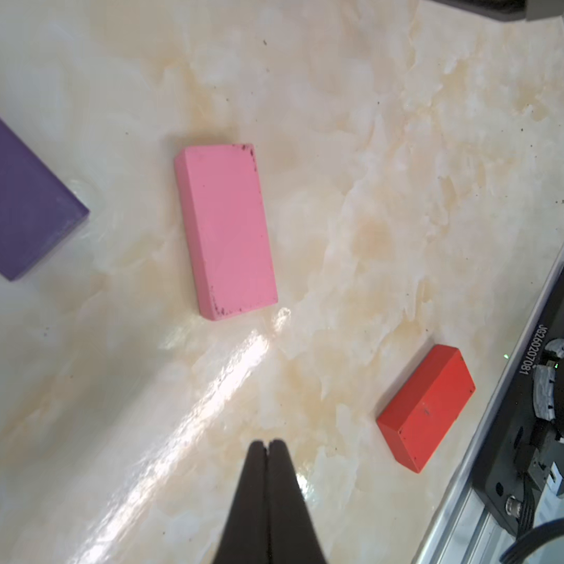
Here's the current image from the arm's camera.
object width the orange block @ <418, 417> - 3.3 cm
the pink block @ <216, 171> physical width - 3.1 cm
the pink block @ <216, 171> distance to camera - 13.0 cm
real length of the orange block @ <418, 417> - 6.4 cm
